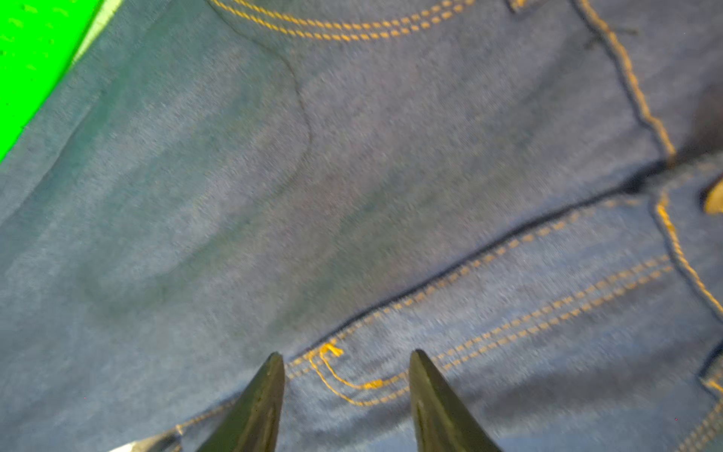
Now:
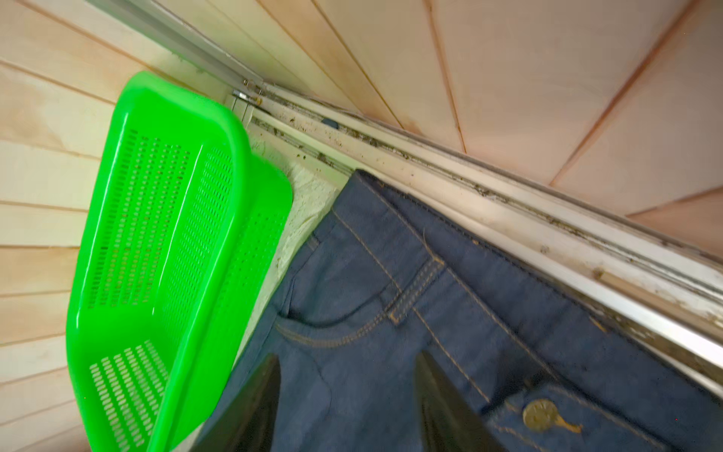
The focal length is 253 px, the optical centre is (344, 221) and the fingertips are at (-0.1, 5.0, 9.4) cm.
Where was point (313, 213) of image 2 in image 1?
out of view
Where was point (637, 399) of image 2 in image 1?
out of view
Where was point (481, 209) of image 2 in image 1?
out of view
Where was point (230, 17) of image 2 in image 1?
out of view
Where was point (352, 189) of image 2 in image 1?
out of view
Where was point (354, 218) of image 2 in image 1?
out of view
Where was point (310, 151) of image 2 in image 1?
out of view
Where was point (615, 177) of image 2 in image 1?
out of view
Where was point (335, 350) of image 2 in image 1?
[348, 48]
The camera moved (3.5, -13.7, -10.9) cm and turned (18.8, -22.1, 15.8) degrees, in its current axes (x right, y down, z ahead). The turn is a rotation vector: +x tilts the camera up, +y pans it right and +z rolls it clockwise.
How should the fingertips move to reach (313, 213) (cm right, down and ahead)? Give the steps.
Match in image 1: out of view, so can't triangulate
Estimated depth ≈ 26.6 cm
Right of the camera = (x - centre x) * depth / focal length = (313 - 344) * 26.6 / 253 = -3.3 cm
Down from the camera = (y - centre y) * depth / focal length = (213 - 221) * 26.6 / 253 = -0.8 cm
From the fingertips = (right, down, depth) - fingertips = (-3.3, -0.8, 26.6) - (-0.1, 5.0, 9.4) = (-3.2, -5.8, 17.2) cm
Between the fingers? no
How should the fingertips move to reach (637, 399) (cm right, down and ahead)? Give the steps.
Match in image 1: out of view, so can't triangulate
Estimated depth ≈ 13.5 cm
Right of the camera ≈ 15.7 cm
Down from the camera ≈ 8.9 cm
From the fingertips = (right, down, depth) - fingertips = (15.7, 8.9, 13.5) - (-0.1, 5.0, 9.4) = (15.8, 3.9, 4.1) cm
Between the fingers? no
